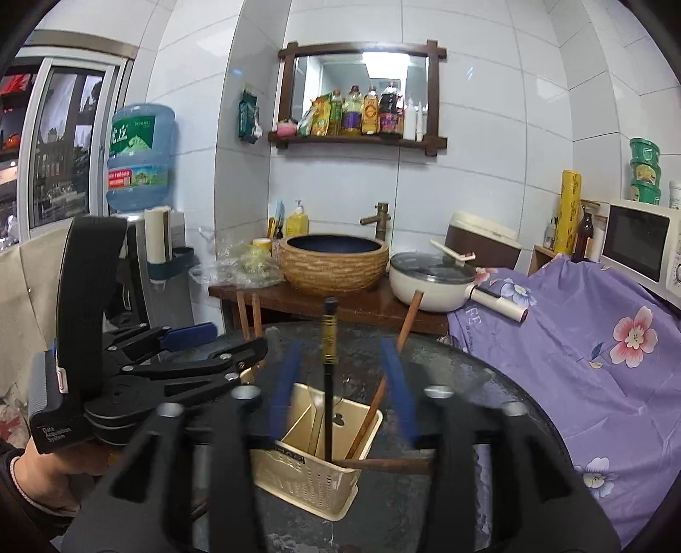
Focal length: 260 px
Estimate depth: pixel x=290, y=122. Roughly 98.6 cm.
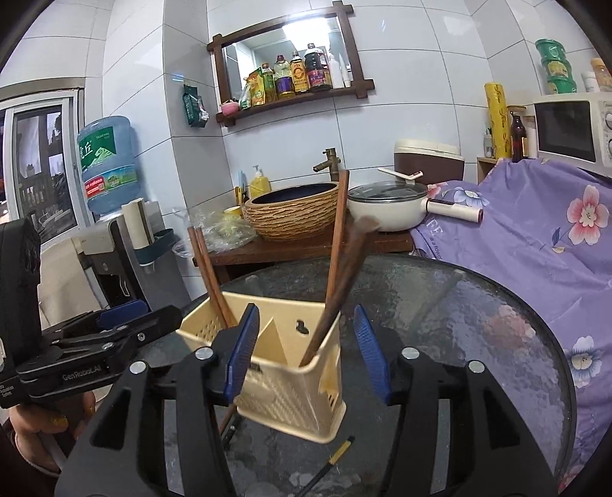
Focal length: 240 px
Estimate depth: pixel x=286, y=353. Roughly 22.6 cm.
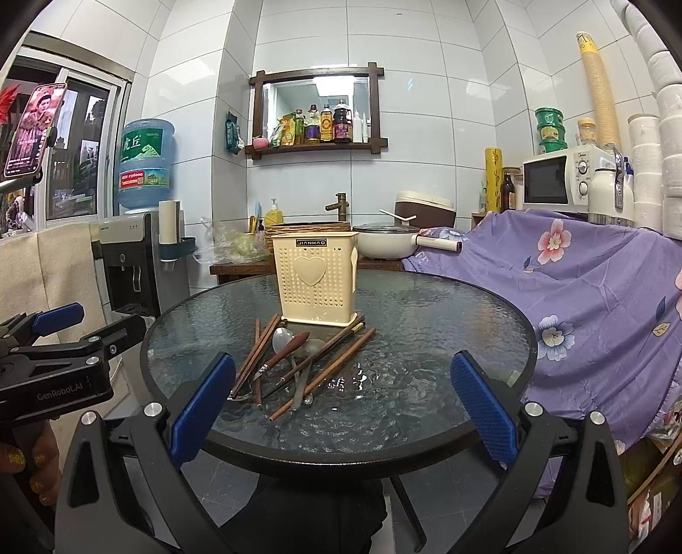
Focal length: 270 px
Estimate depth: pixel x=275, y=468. Roughly 17.7 cm.
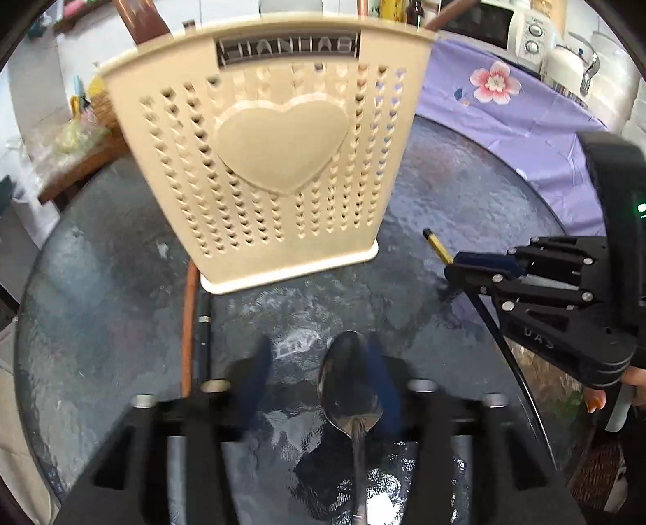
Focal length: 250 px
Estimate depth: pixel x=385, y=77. Roughly 8.3 cm.
